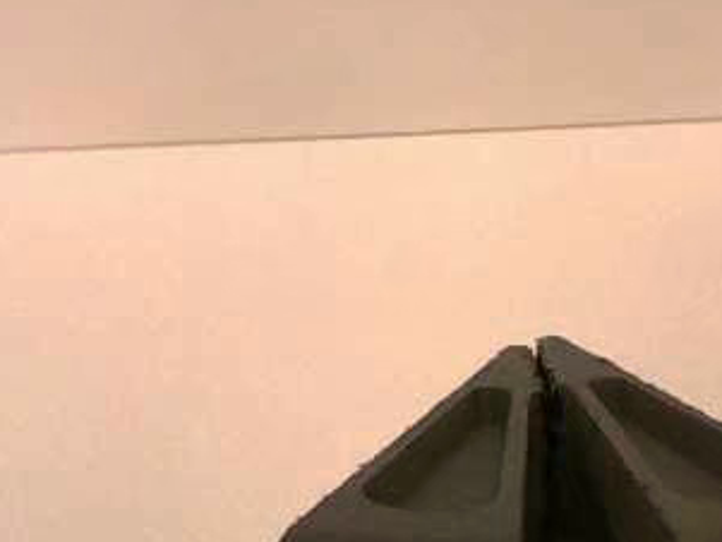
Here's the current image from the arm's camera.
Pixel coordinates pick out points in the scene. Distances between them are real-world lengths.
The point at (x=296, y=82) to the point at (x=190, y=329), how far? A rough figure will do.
18 centimetres
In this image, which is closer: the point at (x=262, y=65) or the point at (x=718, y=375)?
the point at (x=718, y=375)
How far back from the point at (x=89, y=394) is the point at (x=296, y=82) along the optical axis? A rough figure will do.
9 centimetres
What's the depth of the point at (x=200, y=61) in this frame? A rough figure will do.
69 centimetres
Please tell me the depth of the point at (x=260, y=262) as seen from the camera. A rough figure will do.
66 centimetres
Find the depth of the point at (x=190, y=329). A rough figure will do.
63 centimetres
